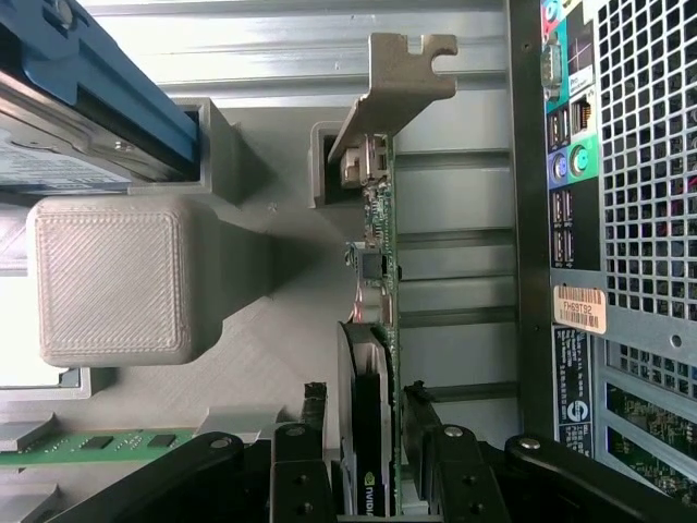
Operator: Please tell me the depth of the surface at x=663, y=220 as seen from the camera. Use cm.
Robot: ~13.3 cm.
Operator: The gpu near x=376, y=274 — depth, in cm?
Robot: ~13.8 cm.
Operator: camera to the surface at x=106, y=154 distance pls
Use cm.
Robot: ~13.0 cm.
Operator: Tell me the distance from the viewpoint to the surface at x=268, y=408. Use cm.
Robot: ~21.2 cm.
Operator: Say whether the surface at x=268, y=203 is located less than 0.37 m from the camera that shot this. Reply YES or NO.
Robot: YES.
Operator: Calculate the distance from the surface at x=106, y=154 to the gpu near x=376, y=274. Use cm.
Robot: ~9.1 cm.
